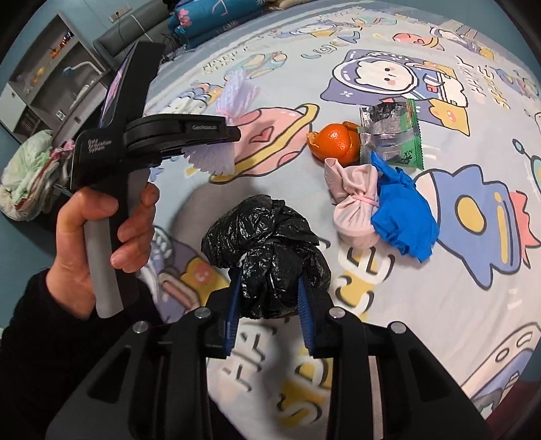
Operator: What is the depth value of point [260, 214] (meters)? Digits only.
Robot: 0.122
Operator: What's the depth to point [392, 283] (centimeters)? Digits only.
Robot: 14.9
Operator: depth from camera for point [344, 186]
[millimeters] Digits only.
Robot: 169
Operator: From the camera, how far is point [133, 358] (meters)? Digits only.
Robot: 0.047
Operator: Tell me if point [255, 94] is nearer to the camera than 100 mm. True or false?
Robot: false
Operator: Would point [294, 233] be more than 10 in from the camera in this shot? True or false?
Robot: false
